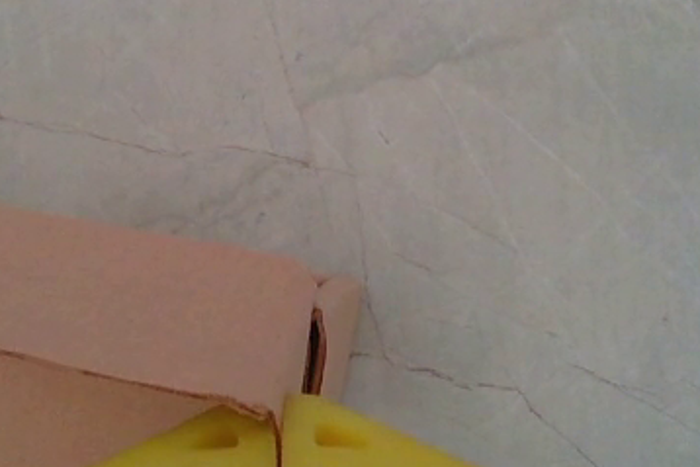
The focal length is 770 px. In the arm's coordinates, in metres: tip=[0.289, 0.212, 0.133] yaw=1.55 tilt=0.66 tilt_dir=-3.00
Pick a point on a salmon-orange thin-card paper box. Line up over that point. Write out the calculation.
Salmon-orange thin-card paper box: at (100, 325)
Where the gripper would land: (330, 364)
Offset right in the image ≈ -0.021 m
Offset up in the image ≈ 0.015 m
Image right, in the arm's axes = (cos(yaw), sin(yaw)) = (cos(1.55), sin(1.55)) = (0.021, 1.000)
Image up, in the arm's axes = (-sin(yaw), cos(yaw)) = (-1.000, 0.021)
Move = offset right × image right + offset up × image up = -0.021 × (0.021, 1.000) + 0.015 × (-1.000, 0.021) = (-0.015, -0.021) m
New position = tip + move = (0.289, 0.212) + (-0.015, -0.021) = (0.274, 0.191) m
Length of the move = √((-0.015)² + (-0.021)²) = 0.026 m
Lined up before the move (within 0.02 m)? 0.026 ≥ 0.02, so no
